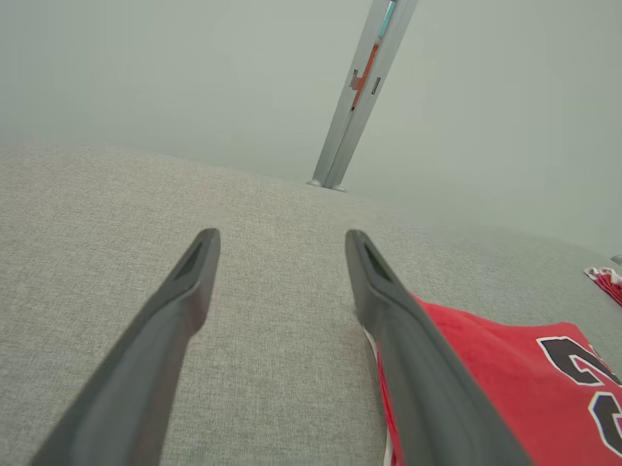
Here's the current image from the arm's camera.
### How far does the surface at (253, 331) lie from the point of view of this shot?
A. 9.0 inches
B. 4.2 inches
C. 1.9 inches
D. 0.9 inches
A.

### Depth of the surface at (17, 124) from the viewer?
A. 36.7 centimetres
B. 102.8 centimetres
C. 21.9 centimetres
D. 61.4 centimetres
D.

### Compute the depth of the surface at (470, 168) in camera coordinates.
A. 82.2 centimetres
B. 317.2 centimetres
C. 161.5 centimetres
A.

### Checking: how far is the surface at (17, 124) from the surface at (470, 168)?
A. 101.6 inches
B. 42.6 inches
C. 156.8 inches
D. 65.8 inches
B.

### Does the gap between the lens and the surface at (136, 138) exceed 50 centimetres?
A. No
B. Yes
B.

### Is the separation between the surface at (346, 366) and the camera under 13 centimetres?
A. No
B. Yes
A.

